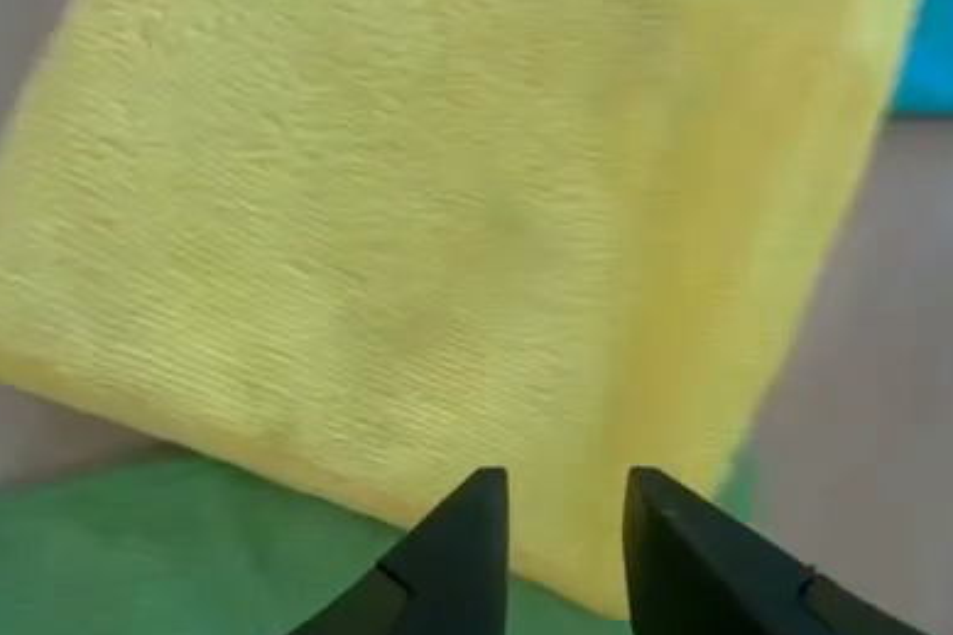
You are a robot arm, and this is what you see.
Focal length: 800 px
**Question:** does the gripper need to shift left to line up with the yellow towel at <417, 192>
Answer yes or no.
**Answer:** Yes.

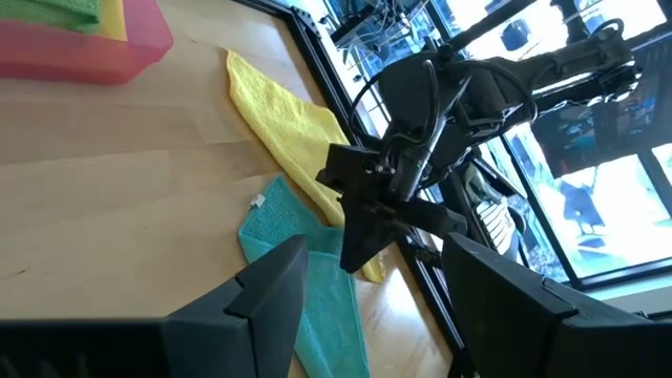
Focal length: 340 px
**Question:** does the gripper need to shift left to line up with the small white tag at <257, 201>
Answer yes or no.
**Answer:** Yes.

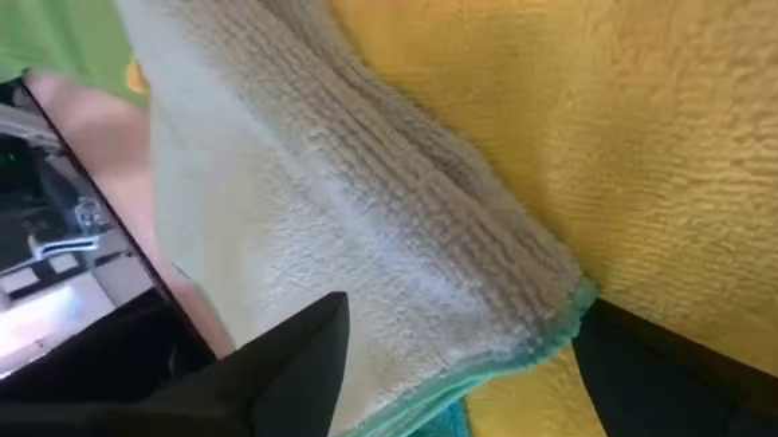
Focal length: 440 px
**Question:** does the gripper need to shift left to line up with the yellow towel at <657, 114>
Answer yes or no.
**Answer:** No.

